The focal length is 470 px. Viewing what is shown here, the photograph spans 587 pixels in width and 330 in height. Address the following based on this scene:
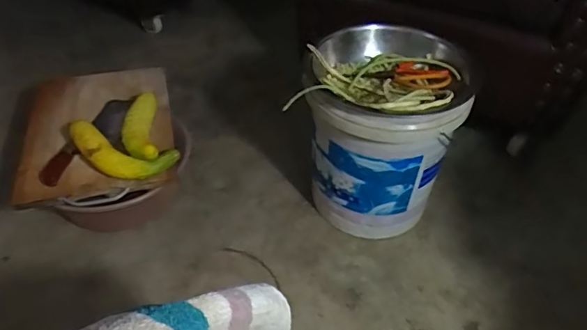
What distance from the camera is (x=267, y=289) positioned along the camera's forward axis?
425 mm

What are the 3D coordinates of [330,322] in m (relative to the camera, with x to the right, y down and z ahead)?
(0.064, 0.277, 0.822)

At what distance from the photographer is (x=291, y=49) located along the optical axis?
1354 millimetres

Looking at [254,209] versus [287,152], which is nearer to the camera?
[254,209]

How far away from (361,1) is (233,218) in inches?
26.12

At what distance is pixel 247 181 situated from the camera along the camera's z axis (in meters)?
1.080

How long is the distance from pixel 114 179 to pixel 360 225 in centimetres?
48.4

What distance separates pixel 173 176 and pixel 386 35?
0.487 m

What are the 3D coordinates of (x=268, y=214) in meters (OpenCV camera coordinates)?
(-0.056, 0.109, 1.024)

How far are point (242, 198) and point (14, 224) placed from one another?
0.472m

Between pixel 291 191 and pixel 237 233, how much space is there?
0.153 meters

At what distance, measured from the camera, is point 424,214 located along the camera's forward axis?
102.0cm

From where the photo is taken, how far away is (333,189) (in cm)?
91.9

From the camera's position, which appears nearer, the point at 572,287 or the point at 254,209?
the point at 572,287

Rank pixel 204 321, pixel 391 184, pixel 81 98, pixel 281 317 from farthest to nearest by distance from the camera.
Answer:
pixel 81 98 > pixel 391 184 > pixel 281 317 > pixel 204 321

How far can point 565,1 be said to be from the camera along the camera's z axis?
884 millimetres

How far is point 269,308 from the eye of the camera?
1.357 feet

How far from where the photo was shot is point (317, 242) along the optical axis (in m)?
0.947

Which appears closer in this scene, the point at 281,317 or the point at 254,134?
the point at 281,317

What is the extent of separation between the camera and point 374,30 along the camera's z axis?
0.898m

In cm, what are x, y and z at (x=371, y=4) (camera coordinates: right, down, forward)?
(20.3, -41.5, 120.9)

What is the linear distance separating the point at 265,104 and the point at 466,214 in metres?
0.596

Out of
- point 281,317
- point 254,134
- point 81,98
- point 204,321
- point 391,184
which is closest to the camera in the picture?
point 204,321
